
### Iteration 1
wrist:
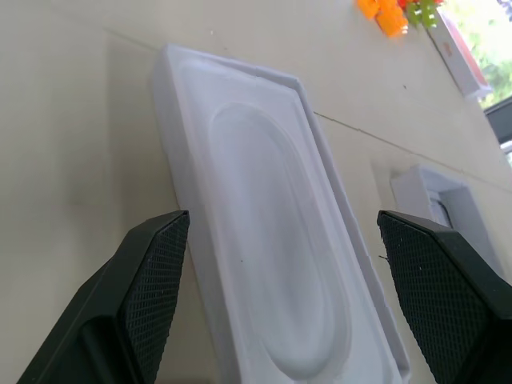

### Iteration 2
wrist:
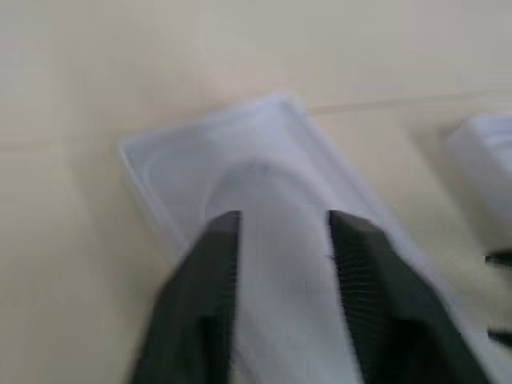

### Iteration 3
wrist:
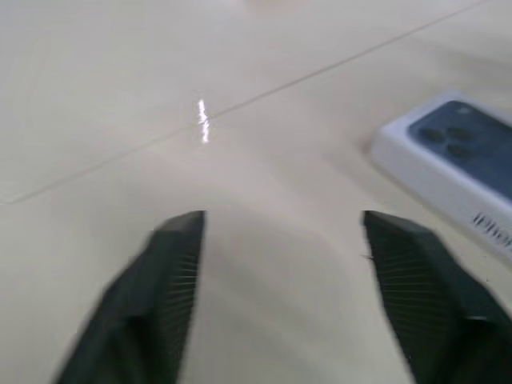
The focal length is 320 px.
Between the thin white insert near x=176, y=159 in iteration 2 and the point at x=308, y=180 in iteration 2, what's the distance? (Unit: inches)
2.6 inches
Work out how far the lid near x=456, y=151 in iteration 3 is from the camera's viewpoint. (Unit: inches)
7.4 inches
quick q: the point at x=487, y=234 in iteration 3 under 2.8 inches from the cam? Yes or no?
no
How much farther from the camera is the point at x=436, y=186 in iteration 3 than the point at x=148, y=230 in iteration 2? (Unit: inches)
2.2 inches
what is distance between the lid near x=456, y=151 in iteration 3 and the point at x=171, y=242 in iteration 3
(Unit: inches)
7.3 inches
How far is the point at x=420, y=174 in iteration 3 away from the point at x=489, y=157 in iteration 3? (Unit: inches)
1.7 inches
